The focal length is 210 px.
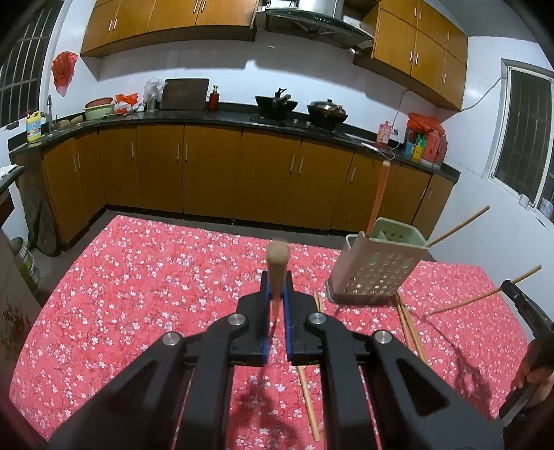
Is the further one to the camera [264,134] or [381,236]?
[264,134]

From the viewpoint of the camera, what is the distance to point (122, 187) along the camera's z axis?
1.31m

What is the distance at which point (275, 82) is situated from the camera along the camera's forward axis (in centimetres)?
150.1

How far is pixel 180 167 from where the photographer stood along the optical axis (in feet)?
4.24

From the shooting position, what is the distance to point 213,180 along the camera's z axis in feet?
4.51

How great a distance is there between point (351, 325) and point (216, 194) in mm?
1312

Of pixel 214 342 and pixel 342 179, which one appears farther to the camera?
pixel 342 179

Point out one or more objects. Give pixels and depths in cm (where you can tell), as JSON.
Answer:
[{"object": "pale green perforated utensil holder", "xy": [375, 266], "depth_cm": 29.0}, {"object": "wooden chopstick", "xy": [277, 262]}, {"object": "red floral tablecloth", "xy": [155, 277], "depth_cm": 30.5}]

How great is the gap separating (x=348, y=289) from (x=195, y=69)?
6.442 feet

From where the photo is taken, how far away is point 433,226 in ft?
5.61

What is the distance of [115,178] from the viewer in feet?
4.15

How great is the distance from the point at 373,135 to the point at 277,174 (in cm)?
112.7

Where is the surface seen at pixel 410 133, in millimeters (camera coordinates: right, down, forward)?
(1329, -915, 1656)

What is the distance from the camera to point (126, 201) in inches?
54.41

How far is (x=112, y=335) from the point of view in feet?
0.64

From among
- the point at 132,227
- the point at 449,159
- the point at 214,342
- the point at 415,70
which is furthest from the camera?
the point at 449,159

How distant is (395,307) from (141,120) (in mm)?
1603

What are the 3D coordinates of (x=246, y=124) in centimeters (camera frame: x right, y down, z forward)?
(-18.1, -61.6, 118.2)
